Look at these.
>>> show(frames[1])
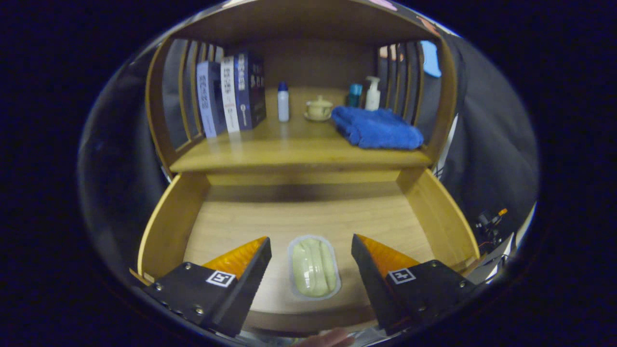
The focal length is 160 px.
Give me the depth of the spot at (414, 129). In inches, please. 11.4 inches
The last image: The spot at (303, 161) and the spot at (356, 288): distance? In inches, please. 10.0 inches
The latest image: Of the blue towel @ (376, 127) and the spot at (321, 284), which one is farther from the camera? the blue towel @ (376, 127)
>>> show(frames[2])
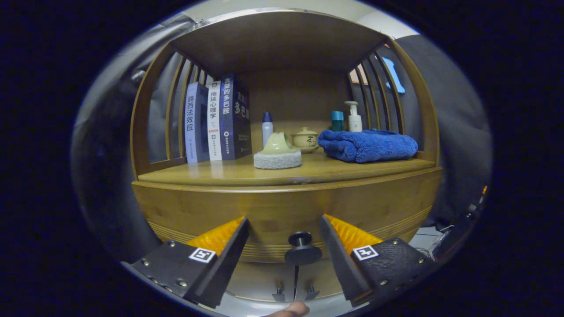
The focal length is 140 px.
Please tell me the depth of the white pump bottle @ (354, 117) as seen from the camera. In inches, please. 16.0 inches
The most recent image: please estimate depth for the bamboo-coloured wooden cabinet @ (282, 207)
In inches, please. 5.6 inches
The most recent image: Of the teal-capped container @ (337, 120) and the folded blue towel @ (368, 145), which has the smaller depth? the folded blue towel
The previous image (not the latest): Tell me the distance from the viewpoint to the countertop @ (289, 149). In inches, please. 11.1 inches
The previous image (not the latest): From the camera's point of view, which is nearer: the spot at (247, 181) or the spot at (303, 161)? the spot at (303, 161)
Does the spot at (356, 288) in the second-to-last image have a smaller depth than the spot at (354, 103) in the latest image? yes
